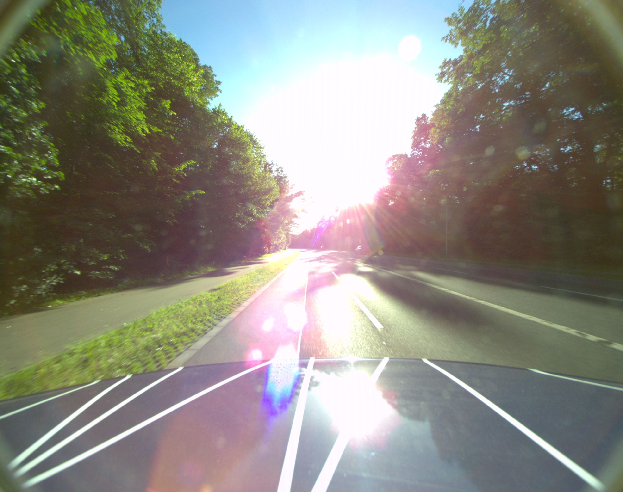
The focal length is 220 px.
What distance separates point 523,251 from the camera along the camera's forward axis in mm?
16652

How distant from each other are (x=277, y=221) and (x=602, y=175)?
31010 millimetres

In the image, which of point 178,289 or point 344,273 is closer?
point 178,289

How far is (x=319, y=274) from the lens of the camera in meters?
13.2

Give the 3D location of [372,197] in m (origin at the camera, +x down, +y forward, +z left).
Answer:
(-12.27, 53.13, -14.49)

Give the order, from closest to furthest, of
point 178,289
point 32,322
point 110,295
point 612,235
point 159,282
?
point 32,322 < point 110,295 < point 178,289 < point 159,282 < point 612,235

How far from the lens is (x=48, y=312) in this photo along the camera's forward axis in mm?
5880

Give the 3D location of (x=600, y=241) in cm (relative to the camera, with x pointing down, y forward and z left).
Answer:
(-38, 1161, -1524)

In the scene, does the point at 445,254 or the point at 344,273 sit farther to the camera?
the point at 445,254

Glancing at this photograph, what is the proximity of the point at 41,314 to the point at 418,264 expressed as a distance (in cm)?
1809

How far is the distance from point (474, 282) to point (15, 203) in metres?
14.0

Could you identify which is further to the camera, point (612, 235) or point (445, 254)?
point (445, 254)

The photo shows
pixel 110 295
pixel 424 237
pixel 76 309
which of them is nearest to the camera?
pixel 76 309

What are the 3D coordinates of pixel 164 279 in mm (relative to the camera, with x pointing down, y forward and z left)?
(1577, 11040, 7468)

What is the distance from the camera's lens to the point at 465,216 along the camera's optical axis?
93.6ft

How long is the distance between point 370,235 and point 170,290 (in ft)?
158

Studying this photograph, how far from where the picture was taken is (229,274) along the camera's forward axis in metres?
14.0

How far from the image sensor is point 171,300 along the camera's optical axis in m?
7.19

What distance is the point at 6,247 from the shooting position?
548 centimetres

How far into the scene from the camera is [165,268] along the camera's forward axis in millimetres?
11985

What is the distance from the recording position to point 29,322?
5.10 metres

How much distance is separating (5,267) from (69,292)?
2.88 metres

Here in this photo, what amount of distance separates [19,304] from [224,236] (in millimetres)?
15850
